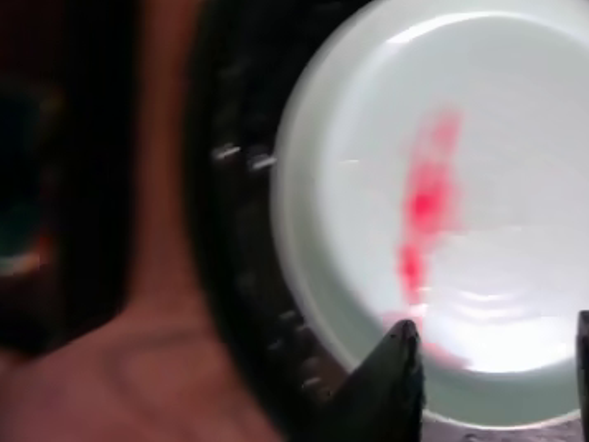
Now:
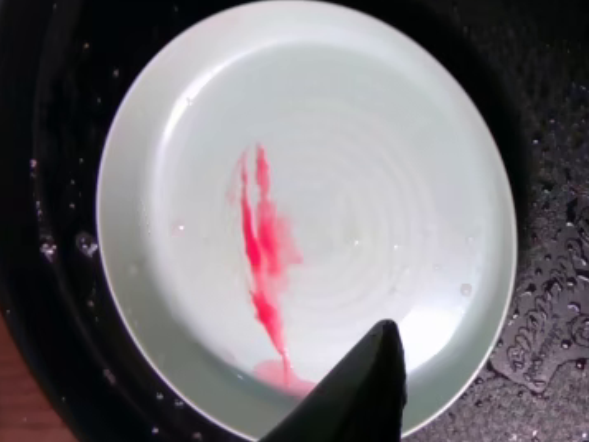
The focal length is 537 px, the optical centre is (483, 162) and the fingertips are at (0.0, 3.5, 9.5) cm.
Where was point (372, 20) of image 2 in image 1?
out of view
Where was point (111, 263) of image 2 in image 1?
[281, 179]
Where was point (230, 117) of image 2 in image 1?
[431, 74]
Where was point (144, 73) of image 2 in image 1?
[368, 12]
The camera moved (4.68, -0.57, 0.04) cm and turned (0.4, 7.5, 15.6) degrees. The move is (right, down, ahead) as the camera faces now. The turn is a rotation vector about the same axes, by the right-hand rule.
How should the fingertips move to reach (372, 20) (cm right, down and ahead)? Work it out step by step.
Same point in image 1: out of view, so can't triangulate
Estimated depth ≈ 20.6 cm
Right of the camera = (x − centre x) × depth / focal length = (372 − 483) × 20.6 / 537 = -4.3 cm
Down from the camera = (y − centre y) × depth / focal length = (20 − 162) × 20.6 / 537 = -5.4 cm
From the fingertips = (right, down, depth) − fingertips = (-4.3, -5.4, 20.6) − (0.0, 3.5, 9.5) = (-4.3, -8.9, 11.1) cm
Between the fingers? no
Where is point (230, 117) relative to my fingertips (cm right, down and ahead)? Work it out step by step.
Same point in image 1: (431, 74)
Lens distortion: small
Without the rotation = (431, 74) rotated by (-0.4, -7.5, -15.6) degrees = (338, 103)
Parallax in x = 338 − 230 = 108 px
Pixels from centre = 338 − 483 = -145 px
Depth = (focal length × move right − pixels from centre × move ahead) / parallax = (537 × 4.68 − (-145) × 0.04) / 108 = (2513.16 − (-5.8)) / 108 = 2518.96 / 108 = 23.3 cm
Right of the camera = (x − centre x) × depth / focal length = (230 − 483) × 23.3 / 537 = -11.0 cm
Down from the camera = (y − centre y) × depth / focal length = (117 − 162) × 23.3 / 537 = -2.0 cm
From the fingertips = (right, down, depth) − fingertips = (-11.0, -2.0, 23.3) − (0.0, 3.5, 9.5) = (-11.0, -5.5, 13.8) cm
Between the fingers? no
